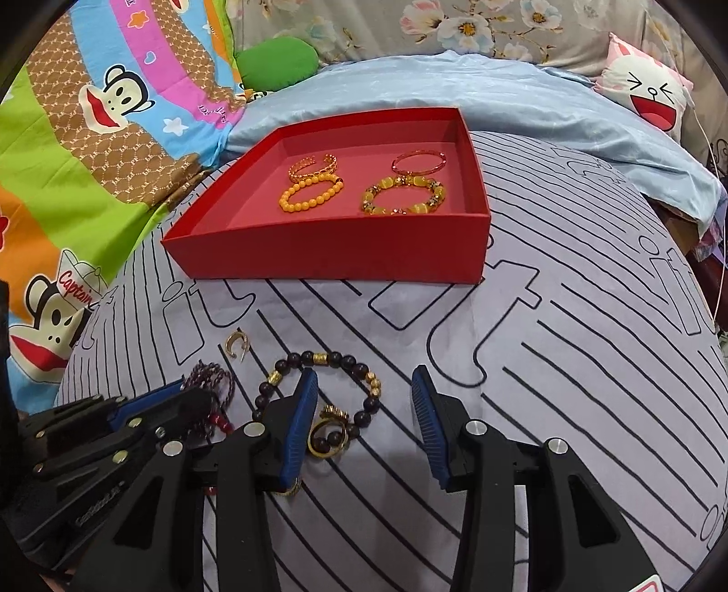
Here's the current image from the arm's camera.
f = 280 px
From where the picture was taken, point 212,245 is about 0.174 m away.
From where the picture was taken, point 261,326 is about 0.175 m away.
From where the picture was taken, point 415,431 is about 0.121 m away.
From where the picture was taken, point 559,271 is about 0.155 m away.
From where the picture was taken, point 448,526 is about 0.090 m away.
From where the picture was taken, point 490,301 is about 0.153 m away.
